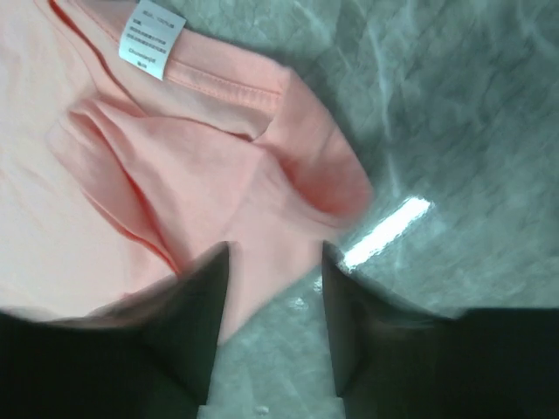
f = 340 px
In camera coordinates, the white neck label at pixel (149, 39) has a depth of 0.180 metres.
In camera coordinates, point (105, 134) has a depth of 0.217 metres.
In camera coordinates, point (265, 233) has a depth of 0.215 metres.
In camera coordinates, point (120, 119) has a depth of 0.214 metres.
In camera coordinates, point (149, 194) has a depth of 0.233 metres.
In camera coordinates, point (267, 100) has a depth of 0.183 metres.
